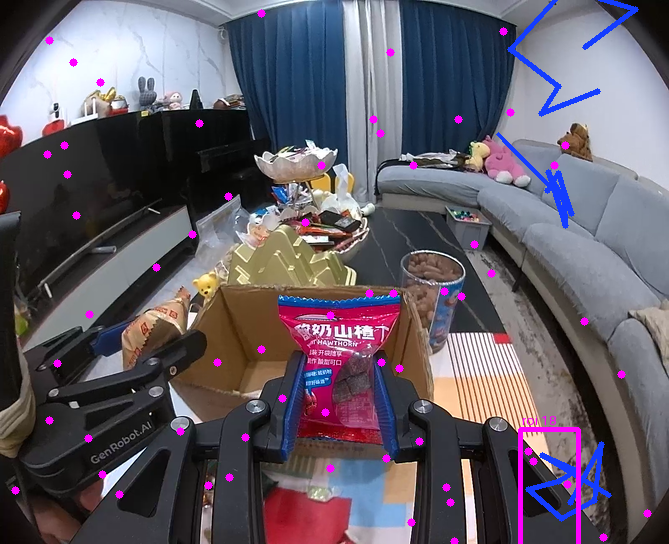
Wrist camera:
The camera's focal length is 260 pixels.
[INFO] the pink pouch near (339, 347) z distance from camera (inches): 4.3
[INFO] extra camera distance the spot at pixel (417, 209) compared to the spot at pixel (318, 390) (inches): 66.5
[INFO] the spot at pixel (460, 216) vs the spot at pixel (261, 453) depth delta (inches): 58.5
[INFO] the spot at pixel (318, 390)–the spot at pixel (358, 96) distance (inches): 104.5
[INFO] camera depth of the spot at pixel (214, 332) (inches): 11.2
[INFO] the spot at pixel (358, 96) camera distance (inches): 77.7
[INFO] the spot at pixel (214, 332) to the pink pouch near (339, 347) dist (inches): 9.2
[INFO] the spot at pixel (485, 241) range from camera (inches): 60.0
